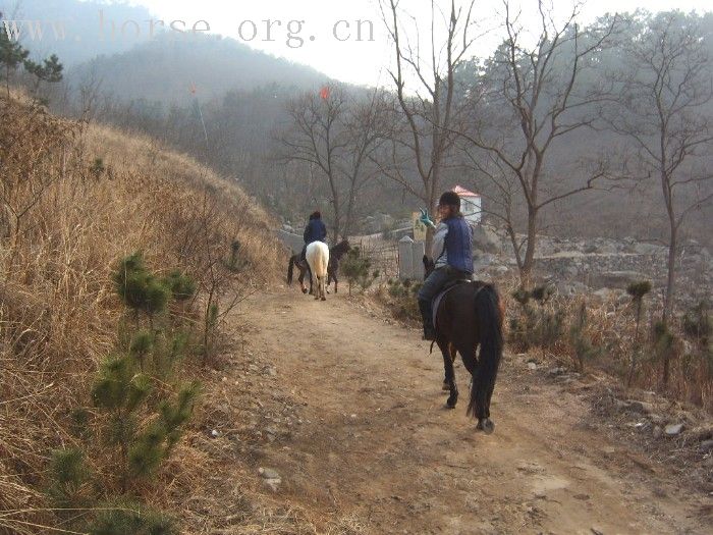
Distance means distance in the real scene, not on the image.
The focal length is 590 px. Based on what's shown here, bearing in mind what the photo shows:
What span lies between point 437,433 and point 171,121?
46.1m

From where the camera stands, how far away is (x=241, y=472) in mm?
4039

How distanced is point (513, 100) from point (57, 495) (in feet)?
49.1

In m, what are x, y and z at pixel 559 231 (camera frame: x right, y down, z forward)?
(15.85, -2.78, 45.69)

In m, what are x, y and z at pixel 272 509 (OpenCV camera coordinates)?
(-0.52, 1.49, 3.61)

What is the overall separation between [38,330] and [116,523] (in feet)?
6.46

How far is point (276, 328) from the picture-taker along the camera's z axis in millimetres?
9227

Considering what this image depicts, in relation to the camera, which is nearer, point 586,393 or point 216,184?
point 586,393

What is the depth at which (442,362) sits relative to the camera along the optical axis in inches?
321

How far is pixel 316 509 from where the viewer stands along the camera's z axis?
149 inches

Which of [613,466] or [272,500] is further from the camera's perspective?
[613,466]

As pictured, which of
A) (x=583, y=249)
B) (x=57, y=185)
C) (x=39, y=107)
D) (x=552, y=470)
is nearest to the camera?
(x=552, y=470)

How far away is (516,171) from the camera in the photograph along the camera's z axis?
14.9 m

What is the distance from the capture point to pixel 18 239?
4473 mm

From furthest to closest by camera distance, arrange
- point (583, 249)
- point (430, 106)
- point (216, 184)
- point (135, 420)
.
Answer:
point (583, 249)
point (216, 184)
point (430, 106)
point (135, 420)

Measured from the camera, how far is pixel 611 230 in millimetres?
48438

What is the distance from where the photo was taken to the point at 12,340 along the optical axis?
12.4ft

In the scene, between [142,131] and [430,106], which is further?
[142,131]

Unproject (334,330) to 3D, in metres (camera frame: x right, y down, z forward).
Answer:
(-0.35, 1.02, 9.48)

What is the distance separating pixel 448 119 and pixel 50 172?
13.1 metres

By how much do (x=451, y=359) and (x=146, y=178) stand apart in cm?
629

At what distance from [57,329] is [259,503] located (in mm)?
1797

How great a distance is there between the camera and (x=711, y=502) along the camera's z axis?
4.14m
